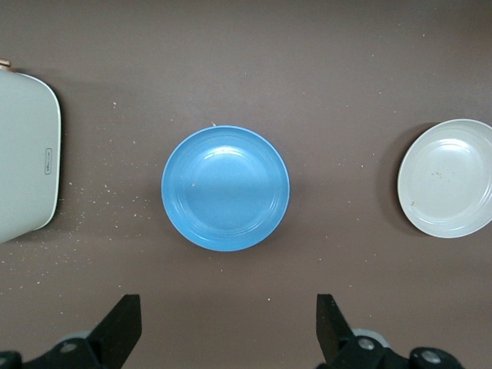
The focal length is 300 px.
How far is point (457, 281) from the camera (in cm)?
53.7
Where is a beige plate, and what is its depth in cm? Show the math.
Location: (447, 177)
Edge pixels: (444, 122), (444, 237)
Size in pixels = 237 - 122 = 115 px
True size: about 19.2 cm
Distance from the camera = focal length * true size / size in pixels = 300 * 19.2 / 115 = 50.1 cm
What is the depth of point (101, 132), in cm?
45.8
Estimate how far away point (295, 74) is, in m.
0.464
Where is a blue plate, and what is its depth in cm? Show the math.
Location: (225, 189)
Edge pixels: (180, 143), (270, 233)
Size in pixels = sqrt((270 - 180)^2 + (233 - 143)^2) = 127 px
True size: about 19.7 cm
Distance from the camera = focal length * true size / size in pixels = 300 * 19.7 / 127 = 46.5 cm
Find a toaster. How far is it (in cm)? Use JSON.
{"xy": [27, 158], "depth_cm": 37.3}
